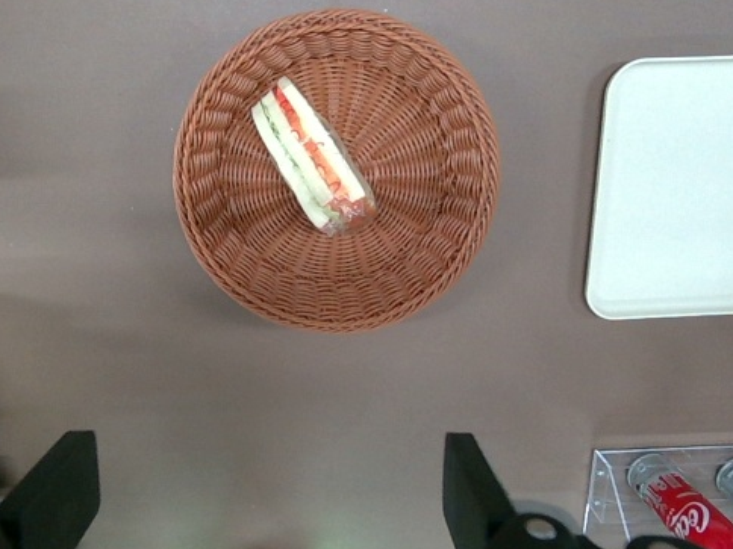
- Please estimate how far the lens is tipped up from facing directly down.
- Around 19 degrees
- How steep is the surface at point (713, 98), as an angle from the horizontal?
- Around 0 degrees
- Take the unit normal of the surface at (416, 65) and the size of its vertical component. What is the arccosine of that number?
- Around 65 degrees
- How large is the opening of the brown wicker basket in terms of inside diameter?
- Around 27.4 centimetres
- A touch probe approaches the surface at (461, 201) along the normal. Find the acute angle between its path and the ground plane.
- Around 31 degrees
